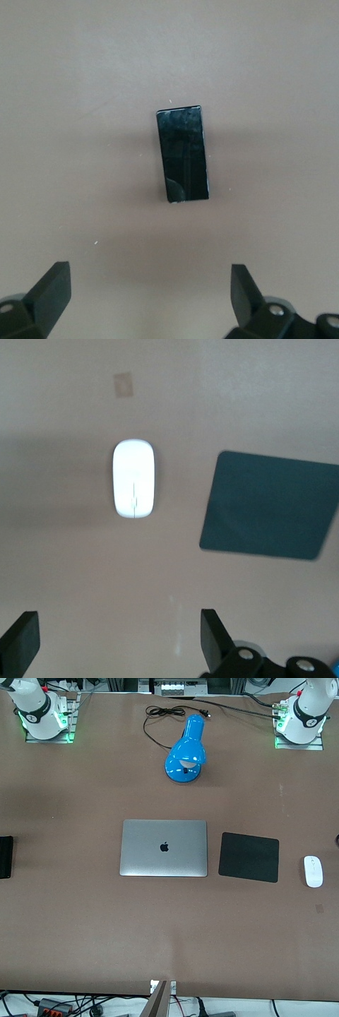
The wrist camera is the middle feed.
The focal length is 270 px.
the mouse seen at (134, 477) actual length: 11.6cm
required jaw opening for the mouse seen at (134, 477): 6.1cm
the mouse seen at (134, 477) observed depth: 39.4cm
